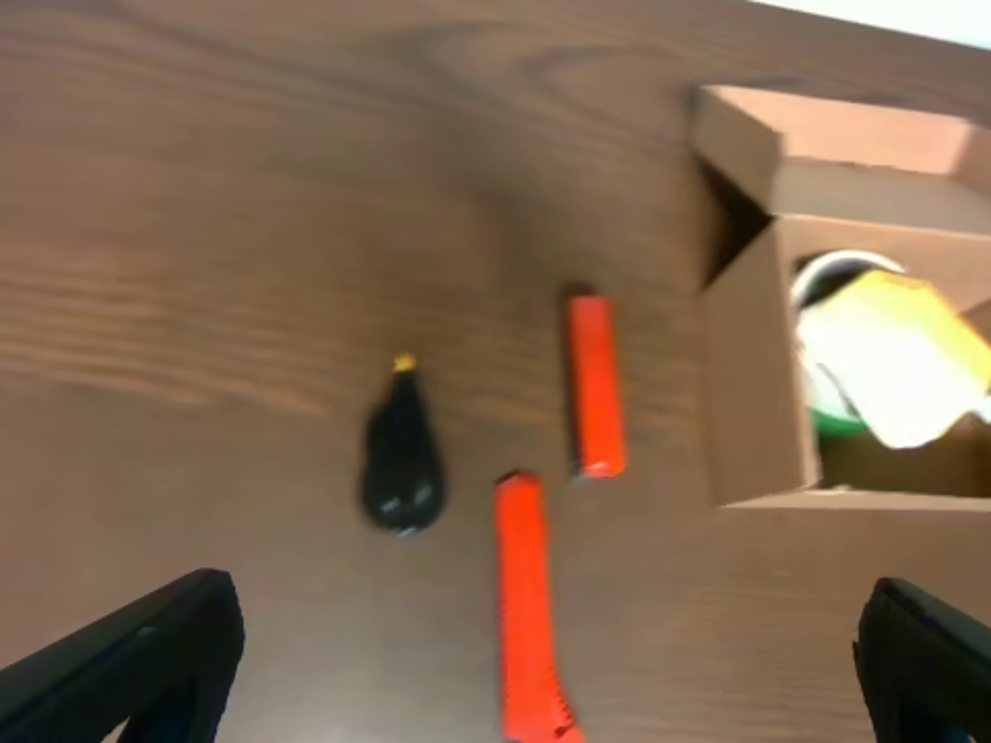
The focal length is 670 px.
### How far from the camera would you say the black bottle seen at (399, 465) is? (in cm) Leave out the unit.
33.8

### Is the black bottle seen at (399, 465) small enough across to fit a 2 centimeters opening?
no

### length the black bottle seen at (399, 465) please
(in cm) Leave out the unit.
9.7

